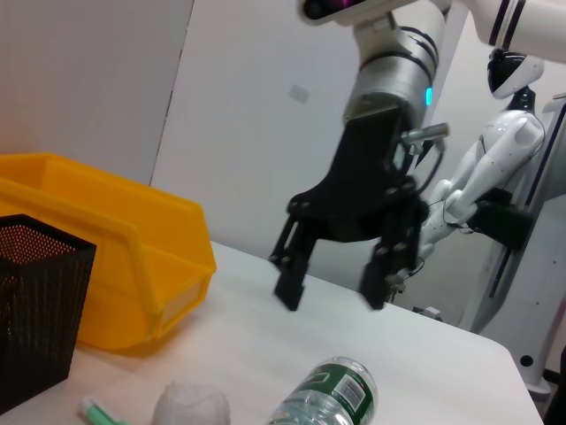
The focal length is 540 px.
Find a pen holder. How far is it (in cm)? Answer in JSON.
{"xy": [46, 263], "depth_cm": 35.0}
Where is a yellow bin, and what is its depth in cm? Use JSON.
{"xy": [173, 267], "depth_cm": 56.8}
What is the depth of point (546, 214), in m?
1.909
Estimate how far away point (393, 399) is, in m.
0.537
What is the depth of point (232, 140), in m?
0.858
